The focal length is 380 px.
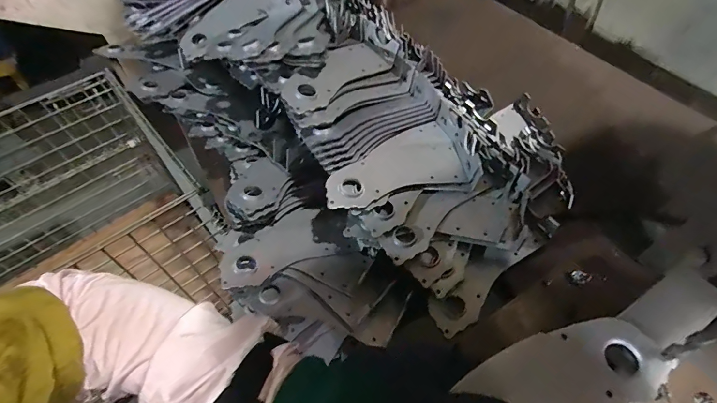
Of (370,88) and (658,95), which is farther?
(658,95)

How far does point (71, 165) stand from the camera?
1161mm

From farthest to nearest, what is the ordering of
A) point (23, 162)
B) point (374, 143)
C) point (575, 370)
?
point (23, 162), point (374, 143), point (575, 370)

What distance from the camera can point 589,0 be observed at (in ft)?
3.641

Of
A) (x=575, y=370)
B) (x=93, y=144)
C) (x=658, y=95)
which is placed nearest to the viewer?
(x=575, y=370)

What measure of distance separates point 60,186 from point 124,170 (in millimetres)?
174

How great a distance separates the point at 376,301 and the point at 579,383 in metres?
0.211

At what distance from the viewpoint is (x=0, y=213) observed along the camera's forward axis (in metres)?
1.121

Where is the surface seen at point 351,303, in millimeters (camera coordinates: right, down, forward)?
(-8, 116, 437)

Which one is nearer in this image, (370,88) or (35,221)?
(370,88)

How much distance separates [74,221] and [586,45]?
5.797 ft

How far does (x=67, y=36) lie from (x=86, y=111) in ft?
2.309

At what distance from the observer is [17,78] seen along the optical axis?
1.840m

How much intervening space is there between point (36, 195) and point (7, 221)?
0.114 metres

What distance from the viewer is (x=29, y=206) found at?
1.153 m

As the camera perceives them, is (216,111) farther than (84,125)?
No

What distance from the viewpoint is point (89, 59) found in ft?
5.975

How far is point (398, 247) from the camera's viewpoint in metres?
0.419

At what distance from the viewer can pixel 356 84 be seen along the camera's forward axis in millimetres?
478

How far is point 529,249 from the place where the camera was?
44.0cm

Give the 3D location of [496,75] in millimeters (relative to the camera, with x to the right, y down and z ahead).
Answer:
(280, -255, 768)

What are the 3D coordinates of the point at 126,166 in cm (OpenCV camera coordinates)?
(-76.1, -11.4, 126.8)
